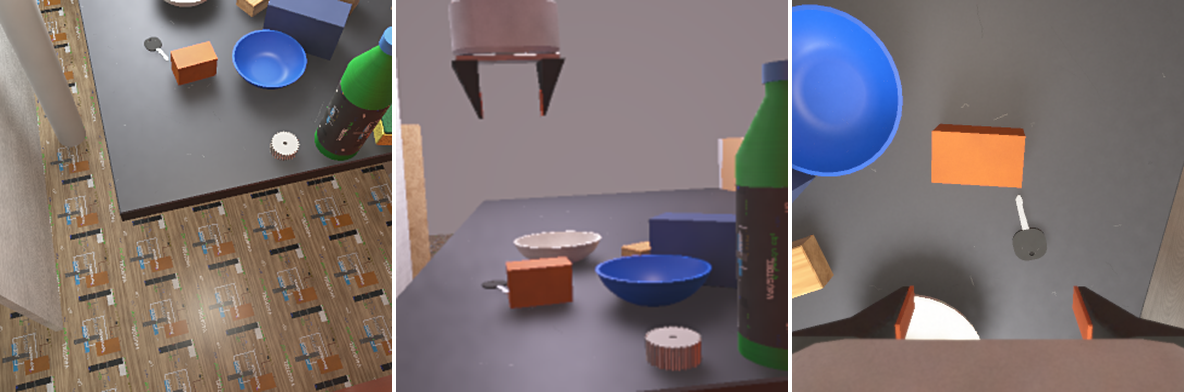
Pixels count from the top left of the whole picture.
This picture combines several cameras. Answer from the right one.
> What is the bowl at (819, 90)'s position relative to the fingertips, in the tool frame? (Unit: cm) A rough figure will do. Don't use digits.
Thirteen centimetres left / seven centimetres up / nineteen centimetres forward.
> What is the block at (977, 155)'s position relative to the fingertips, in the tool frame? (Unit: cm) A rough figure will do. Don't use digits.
One centimetre left / three centimetres up / fifteen centimetres forward.
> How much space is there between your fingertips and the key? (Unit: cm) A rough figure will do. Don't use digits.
Twenty centimetres.
